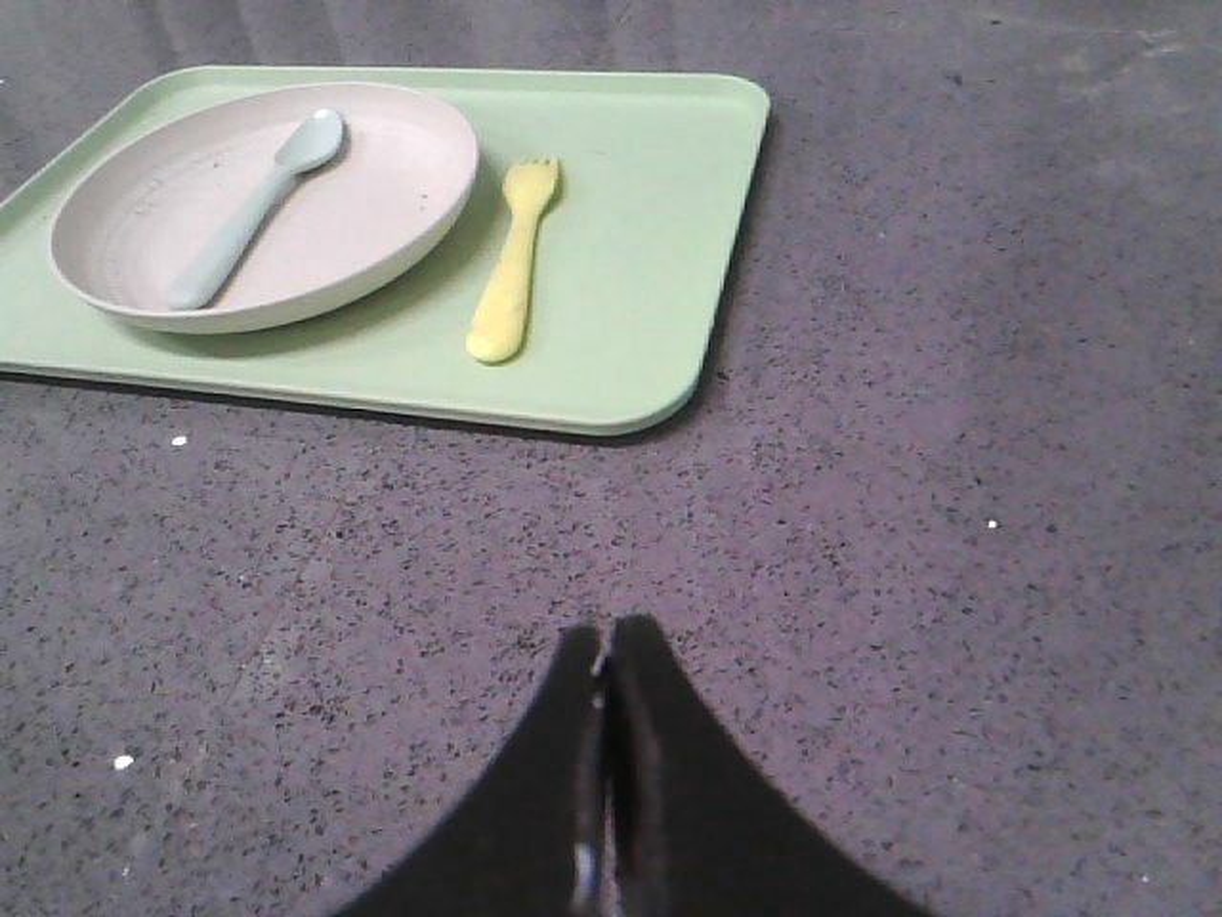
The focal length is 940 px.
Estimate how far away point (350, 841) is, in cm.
25.0
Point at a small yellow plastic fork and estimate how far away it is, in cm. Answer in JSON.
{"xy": [499, 323], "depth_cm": 38.4}
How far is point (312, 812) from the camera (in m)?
0.26
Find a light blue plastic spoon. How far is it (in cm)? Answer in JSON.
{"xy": [316, 142], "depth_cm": 49.2}
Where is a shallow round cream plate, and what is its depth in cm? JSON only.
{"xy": [371, 211], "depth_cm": 45.8}
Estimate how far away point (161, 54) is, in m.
0.62
